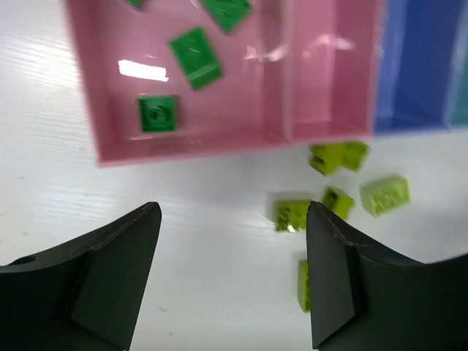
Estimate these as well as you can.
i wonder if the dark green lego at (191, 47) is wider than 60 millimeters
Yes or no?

no

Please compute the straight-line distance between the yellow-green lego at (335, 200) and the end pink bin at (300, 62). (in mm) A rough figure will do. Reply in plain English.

150 millimeters or so.

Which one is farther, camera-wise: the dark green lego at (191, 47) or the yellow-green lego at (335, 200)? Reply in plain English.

The yellow-green lego is further away.

